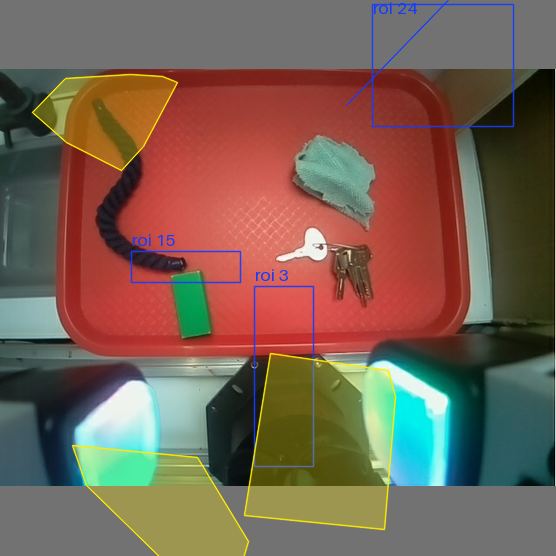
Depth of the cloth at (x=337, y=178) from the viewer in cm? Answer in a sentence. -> It's roughly 28.4 centimeters from the lens.
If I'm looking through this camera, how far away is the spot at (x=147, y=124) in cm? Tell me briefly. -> Roughly 30.0 centimeters.
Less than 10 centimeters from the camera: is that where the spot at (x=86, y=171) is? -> No
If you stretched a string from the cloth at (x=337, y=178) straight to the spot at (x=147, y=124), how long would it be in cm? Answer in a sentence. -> They're about 21.2 centimeters apart.
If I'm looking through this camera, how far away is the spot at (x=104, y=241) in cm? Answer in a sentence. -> The camera is 28.7 centimeters from the spot at (x=104, y=241).
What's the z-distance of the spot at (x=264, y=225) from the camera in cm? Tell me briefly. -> Depth: 29.5 centimeters.
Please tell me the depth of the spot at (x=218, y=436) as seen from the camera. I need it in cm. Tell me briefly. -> About 26.8 centimeters.
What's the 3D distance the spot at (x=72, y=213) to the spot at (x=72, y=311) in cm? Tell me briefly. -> Straight line: 10.1 centimeters.
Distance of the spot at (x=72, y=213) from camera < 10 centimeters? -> No
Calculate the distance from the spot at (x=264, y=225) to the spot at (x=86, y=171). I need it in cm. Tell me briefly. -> Roughly 20.3 centimeters in a straight line.
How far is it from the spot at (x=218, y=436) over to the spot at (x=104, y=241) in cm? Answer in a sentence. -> I get 22.4 centimeters.
